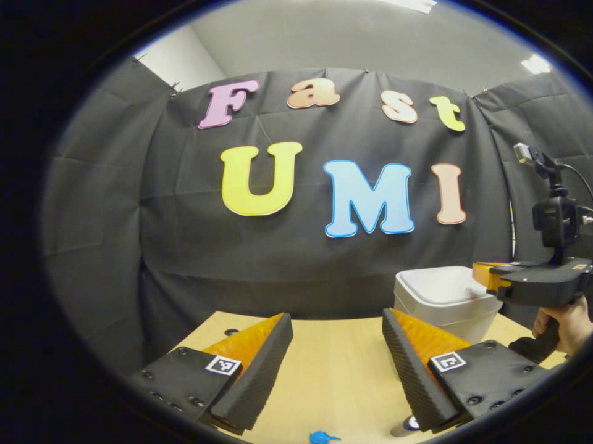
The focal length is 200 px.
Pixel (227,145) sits 81.8 cm from the camera.
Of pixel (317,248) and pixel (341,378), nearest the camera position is pixel (341,378).
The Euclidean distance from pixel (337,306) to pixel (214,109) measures 125.7 cm.
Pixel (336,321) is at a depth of 69.5 cm.
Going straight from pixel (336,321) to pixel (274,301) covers 27.4 cm.
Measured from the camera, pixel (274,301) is 77.0 cm away.
